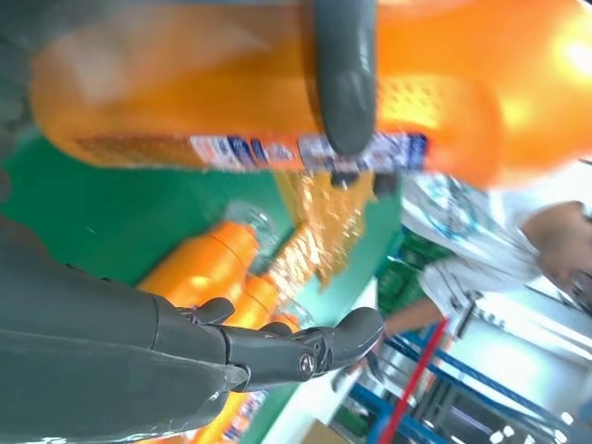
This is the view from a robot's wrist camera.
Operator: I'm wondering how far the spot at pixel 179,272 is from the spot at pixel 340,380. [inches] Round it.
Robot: 38 inches.
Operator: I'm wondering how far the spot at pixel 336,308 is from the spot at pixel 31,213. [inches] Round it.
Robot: 27 inches.
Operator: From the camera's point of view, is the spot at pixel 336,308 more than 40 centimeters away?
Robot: Yes.
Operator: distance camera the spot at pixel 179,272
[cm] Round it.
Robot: 33 centimeters.
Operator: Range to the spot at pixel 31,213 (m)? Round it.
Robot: 0.27 meters.
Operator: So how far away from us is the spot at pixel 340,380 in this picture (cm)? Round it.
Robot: 117 centimeters.
